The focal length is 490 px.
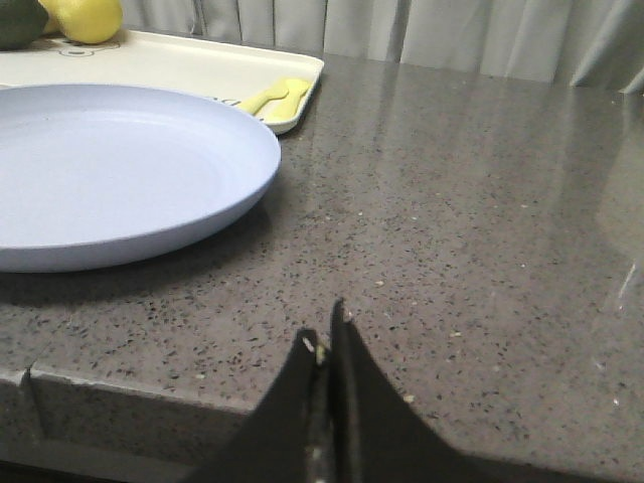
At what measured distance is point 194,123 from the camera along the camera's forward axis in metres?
0.370

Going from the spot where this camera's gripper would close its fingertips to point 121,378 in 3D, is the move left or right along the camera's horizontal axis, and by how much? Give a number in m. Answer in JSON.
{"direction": "left", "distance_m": 0.076}

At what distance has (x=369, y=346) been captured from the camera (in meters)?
0.211

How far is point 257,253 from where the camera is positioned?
0.262 m

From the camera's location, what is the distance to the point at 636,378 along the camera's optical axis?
21.2cm

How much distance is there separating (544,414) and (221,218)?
0.529 ft

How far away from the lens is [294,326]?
8.52 inches

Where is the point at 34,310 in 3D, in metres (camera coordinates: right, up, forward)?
(-0.119, -0.034, 0.209)

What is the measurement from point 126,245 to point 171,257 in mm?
41

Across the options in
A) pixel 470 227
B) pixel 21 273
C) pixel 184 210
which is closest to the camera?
pixel 21 273

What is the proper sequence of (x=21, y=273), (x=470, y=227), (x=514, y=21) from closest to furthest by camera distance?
1. (x=21, y=273)
2. (x=470, y=227)
3. (x=514, y=21)

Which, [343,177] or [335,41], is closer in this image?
[343,177]

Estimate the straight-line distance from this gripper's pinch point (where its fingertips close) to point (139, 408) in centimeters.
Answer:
10.0

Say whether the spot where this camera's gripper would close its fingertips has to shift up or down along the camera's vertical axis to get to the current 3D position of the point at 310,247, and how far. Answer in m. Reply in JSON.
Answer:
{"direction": "up", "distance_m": 0.022}

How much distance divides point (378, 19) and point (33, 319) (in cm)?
61.4

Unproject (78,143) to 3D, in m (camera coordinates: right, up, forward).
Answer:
(-0.167, 0.060, 0.347)

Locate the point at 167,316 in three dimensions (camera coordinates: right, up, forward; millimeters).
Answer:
(-65, -37, 214)

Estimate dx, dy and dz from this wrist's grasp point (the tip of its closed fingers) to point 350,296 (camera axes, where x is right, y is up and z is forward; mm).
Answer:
(12, 0, 123)

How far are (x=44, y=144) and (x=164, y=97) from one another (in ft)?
0.295

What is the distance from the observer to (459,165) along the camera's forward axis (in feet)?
1.306

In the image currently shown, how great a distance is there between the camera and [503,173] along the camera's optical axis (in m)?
0.394

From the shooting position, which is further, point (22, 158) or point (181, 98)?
point (181, 98)

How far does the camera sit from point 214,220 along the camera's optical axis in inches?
9.34

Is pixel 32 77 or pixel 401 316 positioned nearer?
pixel 401 316

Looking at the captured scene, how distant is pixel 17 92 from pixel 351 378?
36.1cm

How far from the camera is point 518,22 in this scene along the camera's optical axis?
0.666 metres

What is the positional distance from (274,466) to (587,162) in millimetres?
453
